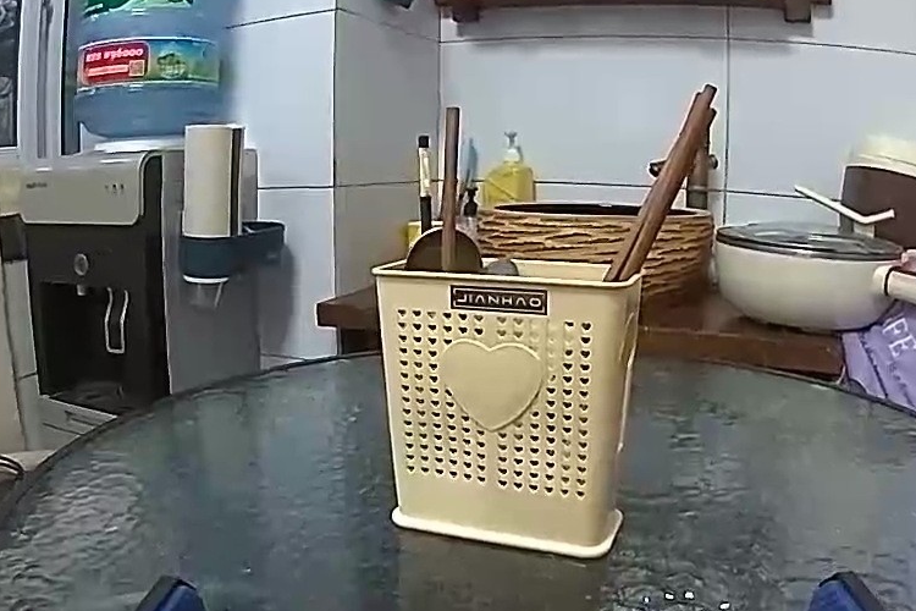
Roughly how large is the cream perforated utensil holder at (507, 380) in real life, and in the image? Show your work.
Actual size ~ 13.4 cm
Edges: (388, 409), (625, 409)
Size in the image = 625 - 388 = 237 px
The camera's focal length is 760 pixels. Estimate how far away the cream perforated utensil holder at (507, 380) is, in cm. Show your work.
Depth = focal length * actual size / size in the image = 760 * 13.4 / 237 = 43.0 cm
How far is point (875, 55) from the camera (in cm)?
120.8
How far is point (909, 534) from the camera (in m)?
0.427
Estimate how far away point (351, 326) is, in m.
1.164
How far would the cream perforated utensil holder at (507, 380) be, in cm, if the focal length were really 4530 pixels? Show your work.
Depth = focal length * actual size / size in the image = 4530 * 13.4 / 237 = 256.1 cm
